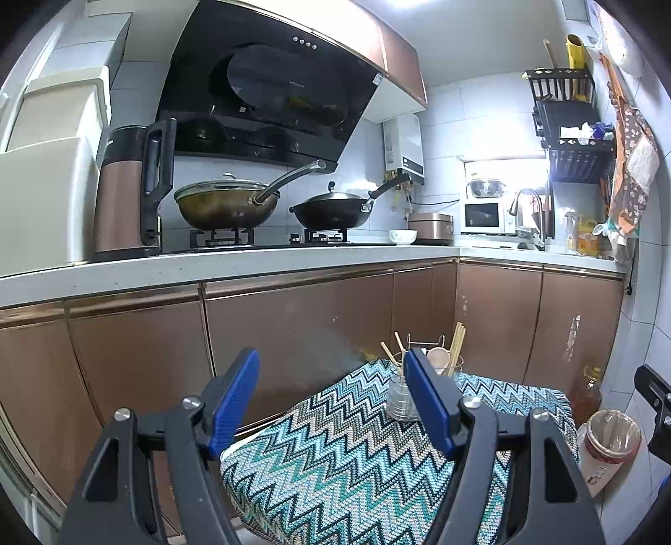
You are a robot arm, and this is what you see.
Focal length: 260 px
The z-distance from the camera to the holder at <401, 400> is 450 millimetres.
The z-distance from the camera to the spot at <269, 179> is 1074 millimetres.
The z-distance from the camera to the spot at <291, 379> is 554 millimetres.
